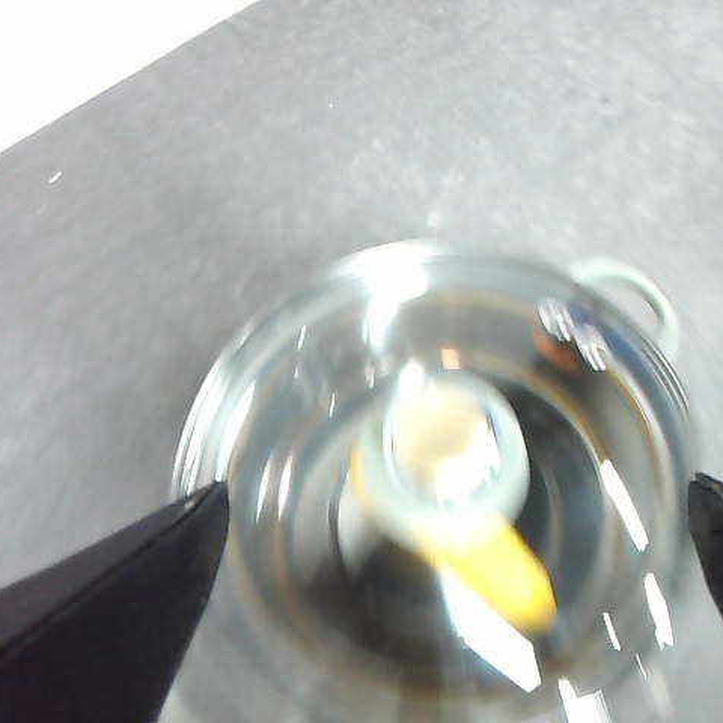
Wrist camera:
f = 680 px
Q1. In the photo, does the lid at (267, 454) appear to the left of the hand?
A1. yes

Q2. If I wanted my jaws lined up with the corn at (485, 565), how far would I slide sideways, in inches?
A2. That's 0.5 inches right.

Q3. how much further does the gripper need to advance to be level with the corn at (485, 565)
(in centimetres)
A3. 17.7 centimetres.

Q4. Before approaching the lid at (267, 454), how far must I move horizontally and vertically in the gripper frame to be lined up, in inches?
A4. You'd move 4.0 inches left and 3.9 inches down.

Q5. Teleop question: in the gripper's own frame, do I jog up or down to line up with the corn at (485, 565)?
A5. The gripper should go down.

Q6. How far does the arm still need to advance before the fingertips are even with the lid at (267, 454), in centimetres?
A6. 20.5 centimetres in the pointing direction.

